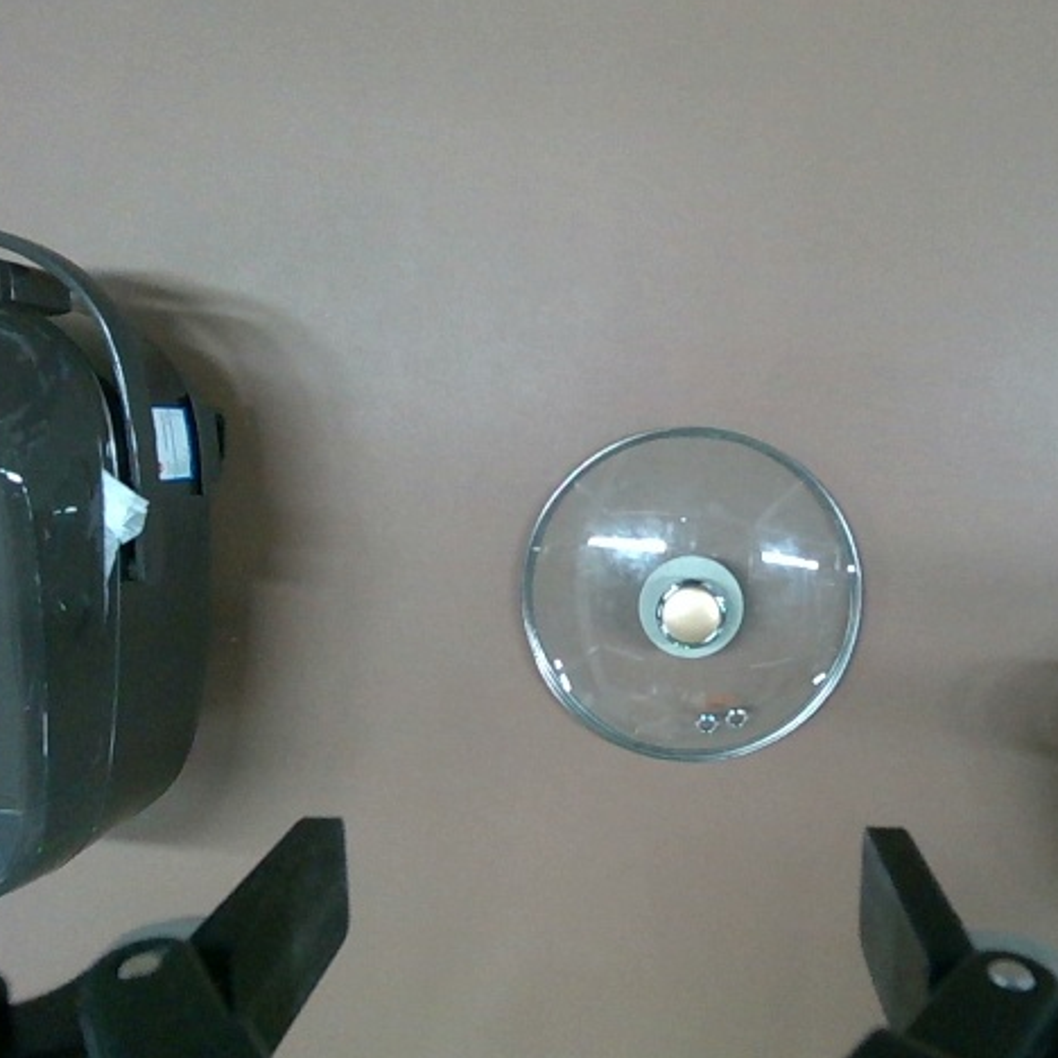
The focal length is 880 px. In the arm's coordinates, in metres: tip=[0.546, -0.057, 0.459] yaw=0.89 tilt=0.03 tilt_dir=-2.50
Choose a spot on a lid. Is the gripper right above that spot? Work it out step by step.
Lid: pixel (690, 573)
Spot straight below the gripper: (667, 587)
Gap right in the image ~ 0.016 m
Gap up in the image ~ 0.008 m
Image right, in the arm's axes = (cos(yaw), sin(yaw)) = (cos(0.89), sin(0.89)) = (0.629, 0.777)
Image up, in the arm's axes = (-sin(yaw), cos(yaw)) = (-0.777, 0.629)
Move = gap right * image right + gap up * image up = 0.016 * (0.629, 0.777) + 0.008 * (-0.777, 0.629) = (0.004, 0.017) m
Goal = tip + move = (0.546, -0.057) + (0.004, 0.017) = (0.550, -0.040) m
Distance to move = sqrt(0.004**2 + 0.017**2) = 0.017 m
Lined up (within 0.02 m)? 0.017 < 0.02, so yes
